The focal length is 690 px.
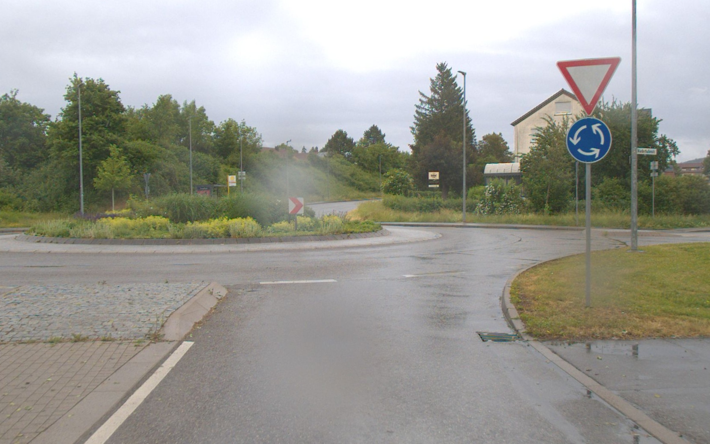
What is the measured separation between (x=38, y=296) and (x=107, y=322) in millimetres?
2589

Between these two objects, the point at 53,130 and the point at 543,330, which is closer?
the point at 543,330

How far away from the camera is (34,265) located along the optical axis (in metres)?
16.0

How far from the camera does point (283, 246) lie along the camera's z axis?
762 inches

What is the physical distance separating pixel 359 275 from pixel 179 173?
2119 inches

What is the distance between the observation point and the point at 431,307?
33.6 feet

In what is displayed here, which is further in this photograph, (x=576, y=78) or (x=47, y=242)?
(x=47, y=242)

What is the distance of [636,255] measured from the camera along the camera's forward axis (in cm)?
1620

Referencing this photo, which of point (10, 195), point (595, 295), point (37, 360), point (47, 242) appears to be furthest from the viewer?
point (10, 195)

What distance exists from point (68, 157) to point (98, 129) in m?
3.17

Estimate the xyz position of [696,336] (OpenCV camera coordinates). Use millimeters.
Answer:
(3985, 1274, 8145)

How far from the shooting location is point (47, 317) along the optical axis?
838 centimetres

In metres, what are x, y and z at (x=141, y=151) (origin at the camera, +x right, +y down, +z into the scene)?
(-19.28, -6.08, 62.42)

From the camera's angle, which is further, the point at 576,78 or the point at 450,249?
the point at 450,249

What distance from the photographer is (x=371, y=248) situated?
1921 centimetres

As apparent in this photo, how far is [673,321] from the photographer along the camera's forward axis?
875 cm

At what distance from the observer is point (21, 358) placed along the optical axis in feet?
22.5

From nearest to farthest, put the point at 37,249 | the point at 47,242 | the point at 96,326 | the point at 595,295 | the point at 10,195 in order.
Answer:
the point at 96,326, the point at 595,295, the point at 37,249, the point at 47,242, the point at 10,195

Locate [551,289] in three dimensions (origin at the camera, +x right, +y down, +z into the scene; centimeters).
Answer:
(307, 101, 1088)

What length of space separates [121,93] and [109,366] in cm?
5517

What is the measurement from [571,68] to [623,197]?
42.2 metres

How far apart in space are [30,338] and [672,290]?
29.9ft

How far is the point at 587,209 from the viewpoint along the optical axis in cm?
3915
